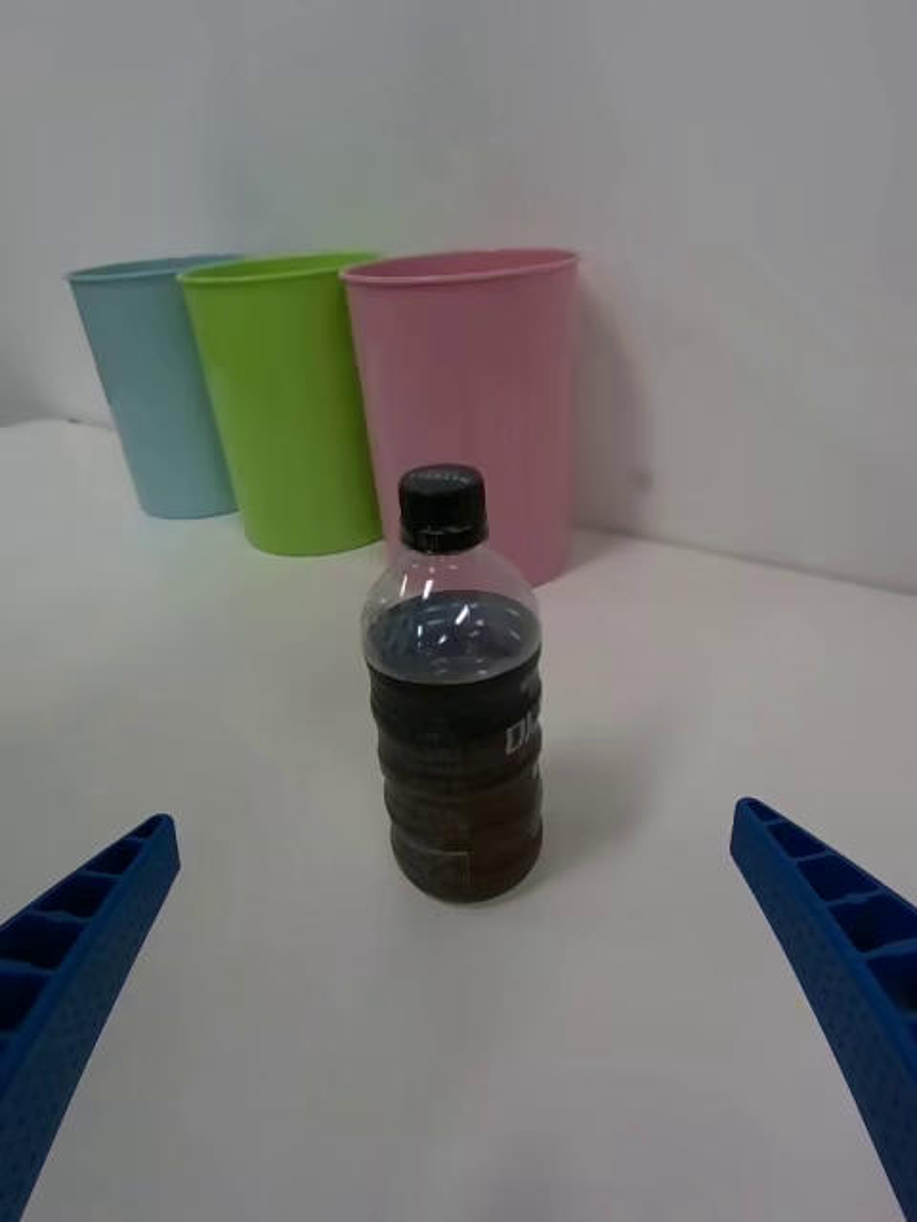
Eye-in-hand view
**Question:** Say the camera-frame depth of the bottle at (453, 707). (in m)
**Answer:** about 0.27 metres

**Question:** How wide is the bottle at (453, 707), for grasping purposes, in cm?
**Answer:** about 7 centimetres

